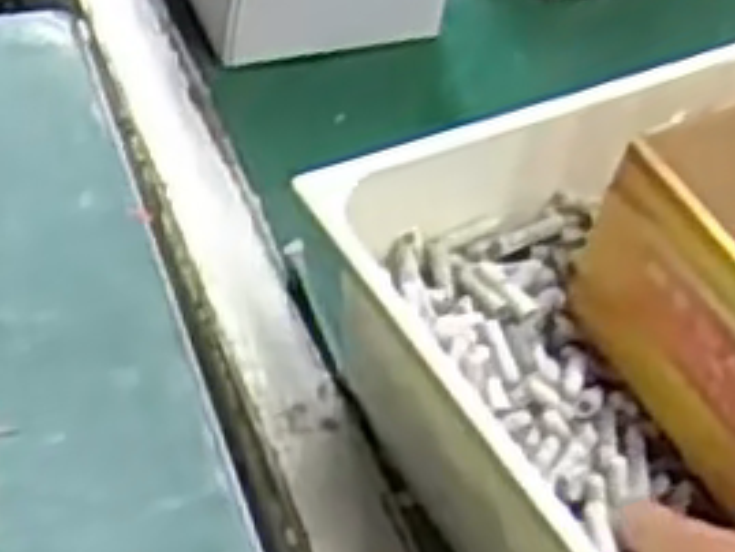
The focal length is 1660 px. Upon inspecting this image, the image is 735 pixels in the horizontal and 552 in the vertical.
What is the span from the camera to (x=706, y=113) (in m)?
0.686

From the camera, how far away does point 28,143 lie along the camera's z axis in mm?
811

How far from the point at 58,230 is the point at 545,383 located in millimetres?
243

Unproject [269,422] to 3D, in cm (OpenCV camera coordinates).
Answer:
(-4.2, 6.2, 71.0)

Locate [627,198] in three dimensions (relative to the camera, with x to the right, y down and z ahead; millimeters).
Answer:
(102, -31, 675)

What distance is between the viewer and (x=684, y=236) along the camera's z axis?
0.652 m

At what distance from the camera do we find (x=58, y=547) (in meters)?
0.650

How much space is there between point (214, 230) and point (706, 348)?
0.243 metres

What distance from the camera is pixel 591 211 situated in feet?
2.397

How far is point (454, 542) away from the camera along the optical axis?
2.235 feet

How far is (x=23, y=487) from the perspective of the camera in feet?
2.190

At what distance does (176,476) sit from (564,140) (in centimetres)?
22.4

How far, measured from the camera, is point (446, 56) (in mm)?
939

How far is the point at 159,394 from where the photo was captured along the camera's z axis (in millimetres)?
714

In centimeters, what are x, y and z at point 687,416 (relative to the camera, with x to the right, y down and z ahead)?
(12.3, 5.5, 66.8)

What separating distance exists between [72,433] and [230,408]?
0.071 metres

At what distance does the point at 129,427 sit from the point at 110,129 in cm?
18.9

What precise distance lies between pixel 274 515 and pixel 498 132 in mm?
187
